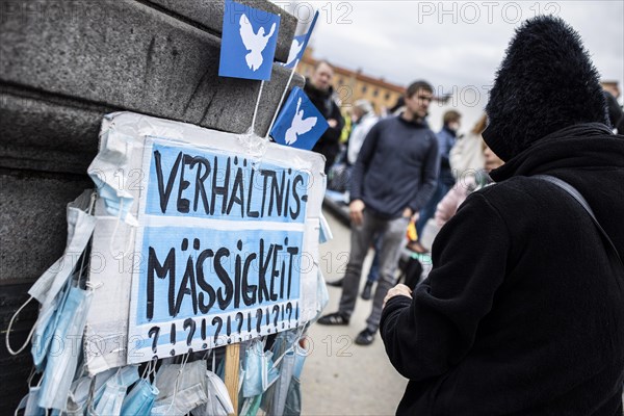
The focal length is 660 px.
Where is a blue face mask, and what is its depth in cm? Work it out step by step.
Location: (69, 351)
Edge pixels: (50, 408), (80, 289)
Apparent size = sqrt((80 - 50)**2 + (408 - 289)**2) = 123 px
Real size ~ 18.4 cm
Distance = focal length * real size / apparent size = 660 * 18.4 / 123 = 98.7 cm
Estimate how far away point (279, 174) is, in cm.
129.7
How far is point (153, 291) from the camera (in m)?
1.086
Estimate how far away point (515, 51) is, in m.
1.051
